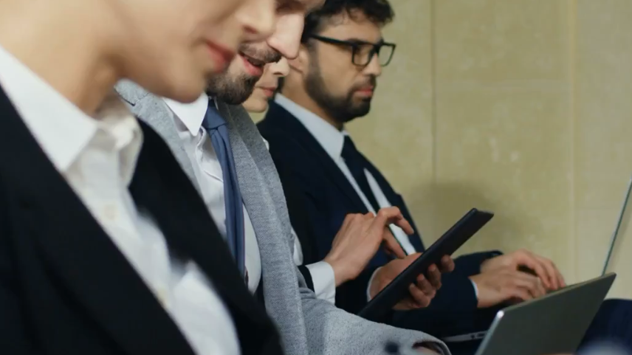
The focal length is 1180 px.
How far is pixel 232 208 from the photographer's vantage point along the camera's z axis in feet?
6.00

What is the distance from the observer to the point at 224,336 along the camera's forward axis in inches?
44.2

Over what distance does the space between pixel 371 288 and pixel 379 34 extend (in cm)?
114

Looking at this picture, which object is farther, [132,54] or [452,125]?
[452,125]

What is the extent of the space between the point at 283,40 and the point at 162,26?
1.02 m

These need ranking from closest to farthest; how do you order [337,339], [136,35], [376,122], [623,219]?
[136,35] < [337,339] < [623,219] < [376,122]

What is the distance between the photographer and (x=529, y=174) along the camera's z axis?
4.04 meters

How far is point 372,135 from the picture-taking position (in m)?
3.87

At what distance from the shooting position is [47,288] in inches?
36.3

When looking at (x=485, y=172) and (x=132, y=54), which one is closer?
(x=132, y=54)

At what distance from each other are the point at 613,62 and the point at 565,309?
7.48ft

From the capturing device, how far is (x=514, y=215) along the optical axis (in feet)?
13.2

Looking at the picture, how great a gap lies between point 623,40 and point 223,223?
2.64m

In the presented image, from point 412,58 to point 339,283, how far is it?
159 cm

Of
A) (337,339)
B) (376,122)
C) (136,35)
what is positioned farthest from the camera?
(376,122)

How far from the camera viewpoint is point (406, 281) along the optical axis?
2287mm

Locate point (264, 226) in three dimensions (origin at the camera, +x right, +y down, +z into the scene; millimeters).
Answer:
(-82, 78, 1883)

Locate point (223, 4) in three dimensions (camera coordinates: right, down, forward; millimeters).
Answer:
(-82, -153, 1041)

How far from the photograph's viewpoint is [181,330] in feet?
3.38

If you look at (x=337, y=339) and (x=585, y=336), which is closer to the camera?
(x=337, y=339)

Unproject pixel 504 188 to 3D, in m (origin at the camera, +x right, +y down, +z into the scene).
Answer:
(0.64, 0.04, 4.02)

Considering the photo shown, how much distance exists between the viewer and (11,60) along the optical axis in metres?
1.01

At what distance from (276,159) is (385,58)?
103 cm
